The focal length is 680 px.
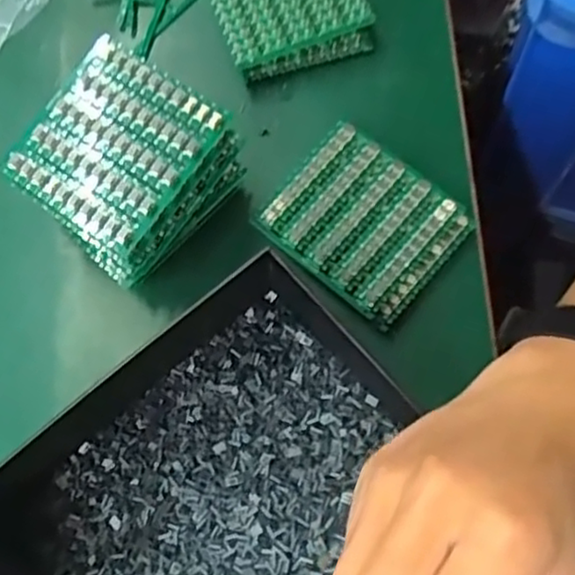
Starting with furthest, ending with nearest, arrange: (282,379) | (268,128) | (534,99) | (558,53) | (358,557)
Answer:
(534,99)
(558,53)
(268,128)
(282,379)
(358,557)

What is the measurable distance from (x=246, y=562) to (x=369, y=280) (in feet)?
0.52

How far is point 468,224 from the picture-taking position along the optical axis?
1.279 ft

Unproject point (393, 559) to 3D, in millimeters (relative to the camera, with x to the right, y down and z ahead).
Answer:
(31, 81, 201)

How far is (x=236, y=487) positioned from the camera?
31.7 centimetres

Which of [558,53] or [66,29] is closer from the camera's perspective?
[66,29]

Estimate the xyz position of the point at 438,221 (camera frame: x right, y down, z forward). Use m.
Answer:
(0.083, -0.036, 0.380)

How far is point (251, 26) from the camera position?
42.2cm

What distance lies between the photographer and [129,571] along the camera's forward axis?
31.3 cm

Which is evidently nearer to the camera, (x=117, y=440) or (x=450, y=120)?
(x=117, y=440)

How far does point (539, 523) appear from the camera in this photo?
0.19 metres

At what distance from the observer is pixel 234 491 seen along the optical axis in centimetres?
31.7

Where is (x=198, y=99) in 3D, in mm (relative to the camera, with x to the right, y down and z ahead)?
(-44, -92, 339)

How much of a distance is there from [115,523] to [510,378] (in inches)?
7.61

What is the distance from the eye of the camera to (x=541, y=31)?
0.54 meters

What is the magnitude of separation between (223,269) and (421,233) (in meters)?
0.12

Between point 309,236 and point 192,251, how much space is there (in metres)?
0.08

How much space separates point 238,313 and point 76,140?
0.12 m

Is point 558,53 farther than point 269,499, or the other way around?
point 558,53

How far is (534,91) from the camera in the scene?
0.61 metres

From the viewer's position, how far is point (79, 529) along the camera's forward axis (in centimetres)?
32.1

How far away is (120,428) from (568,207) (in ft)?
2.02

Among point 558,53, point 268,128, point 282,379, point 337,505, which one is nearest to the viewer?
point 337,505
